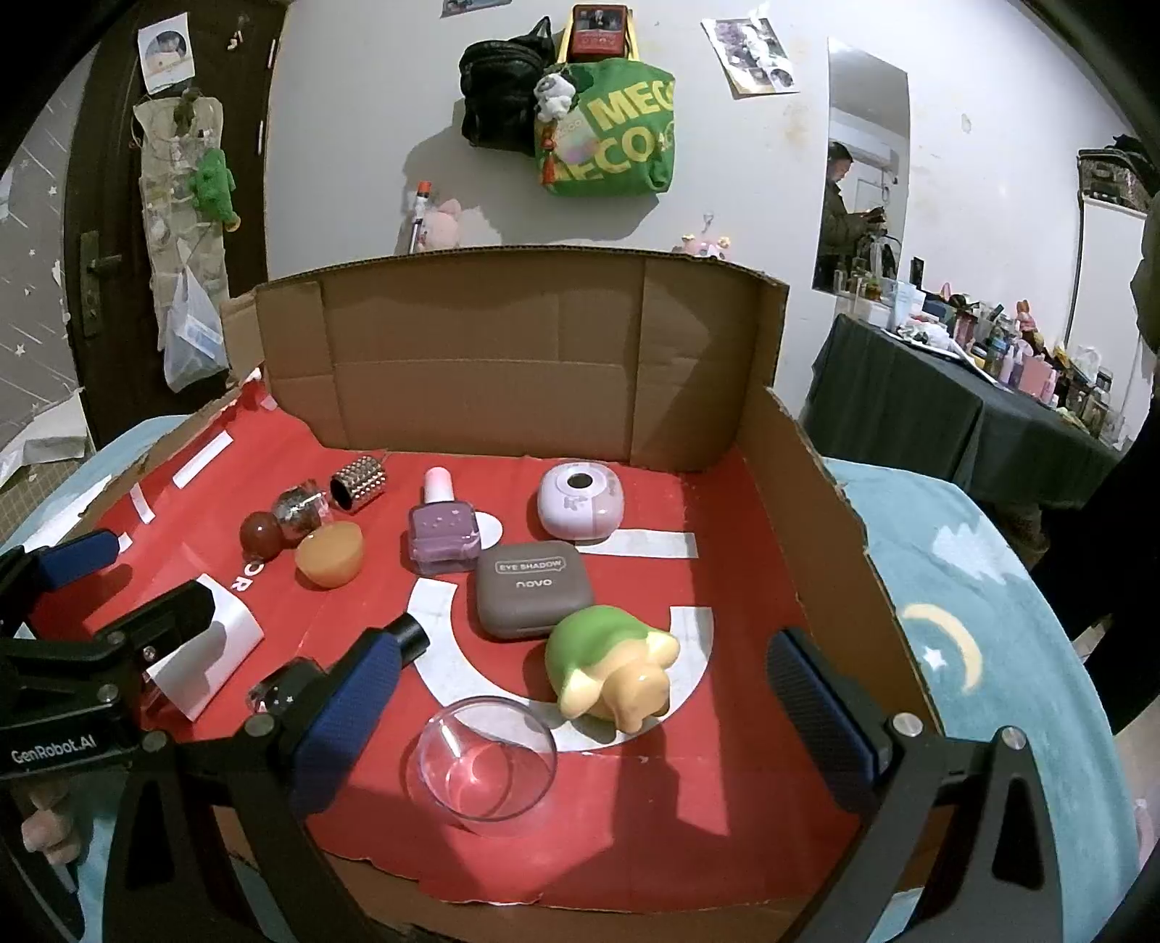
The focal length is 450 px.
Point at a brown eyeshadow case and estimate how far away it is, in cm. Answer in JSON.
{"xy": [525, 584], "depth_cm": 17.9}
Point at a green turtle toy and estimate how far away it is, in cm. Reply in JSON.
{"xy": [606, 663], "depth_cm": 13.3}
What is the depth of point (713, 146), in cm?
85.1
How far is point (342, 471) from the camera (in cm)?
23.2
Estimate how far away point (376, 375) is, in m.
0.270
